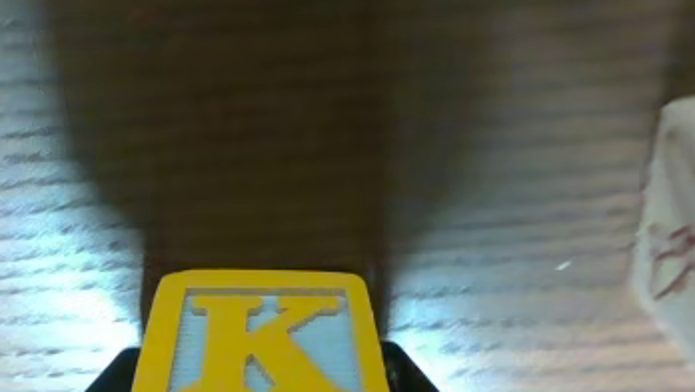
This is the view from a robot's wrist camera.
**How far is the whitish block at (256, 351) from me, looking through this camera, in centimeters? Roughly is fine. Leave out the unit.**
8

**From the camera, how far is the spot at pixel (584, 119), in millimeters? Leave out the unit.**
86

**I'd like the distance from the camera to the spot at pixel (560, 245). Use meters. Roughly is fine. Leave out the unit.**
0.10

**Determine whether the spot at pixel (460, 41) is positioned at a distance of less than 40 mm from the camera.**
no

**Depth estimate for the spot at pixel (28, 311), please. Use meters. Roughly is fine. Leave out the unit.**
0.09

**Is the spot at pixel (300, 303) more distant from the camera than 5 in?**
no

